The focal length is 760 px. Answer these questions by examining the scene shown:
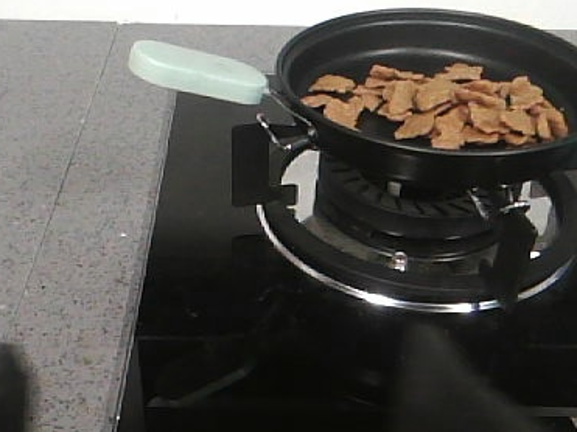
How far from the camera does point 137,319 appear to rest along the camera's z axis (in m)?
0.37

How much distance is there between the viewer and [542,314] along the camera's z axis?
0.38m

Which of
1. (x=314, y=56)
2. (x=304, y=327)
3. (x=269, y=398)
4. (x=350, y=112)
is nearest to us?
(x=269, y=398)

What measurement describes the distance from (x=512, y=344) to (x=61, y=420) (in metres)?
0.21

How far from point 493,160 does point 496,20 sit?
6.03 inches

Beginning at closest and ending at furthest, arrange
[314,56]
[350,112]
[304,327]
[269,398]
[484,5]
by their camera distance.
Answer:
[269,398], [304,327], [350,112], [314,56], [484,5]

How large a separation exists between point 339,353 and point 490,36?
217 mm

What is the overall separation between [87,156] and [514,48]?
0.874ft

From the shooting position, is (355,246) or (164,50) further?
(355,246)

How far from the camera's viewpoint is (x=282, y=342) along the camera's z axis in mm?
359

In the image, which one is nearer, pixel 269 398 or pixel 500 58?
pixel 269 398

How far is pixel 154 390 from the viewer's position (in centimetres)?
33.2

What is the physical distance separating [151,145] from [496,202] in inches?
9.43

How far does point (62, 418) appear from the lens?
320 millimetres

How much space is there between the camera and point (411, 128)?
0.39 meters

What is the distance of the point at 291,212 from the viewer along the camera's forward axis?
0.42m

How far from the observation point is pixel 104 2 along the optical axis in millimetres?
651

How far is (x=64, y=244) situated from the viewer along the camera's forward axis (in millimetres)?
414

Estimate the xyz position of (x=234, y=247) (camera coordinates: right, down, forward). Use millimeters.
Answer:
(-30, 17, 415)

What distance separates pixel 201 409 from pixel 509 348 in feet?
0.48

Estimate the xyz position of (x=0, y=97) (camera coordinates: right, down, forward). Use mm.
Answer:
(-209, -86, 544)

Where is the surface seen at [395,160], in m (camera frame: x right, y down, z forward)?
(0.047, -0.024, 0.342)
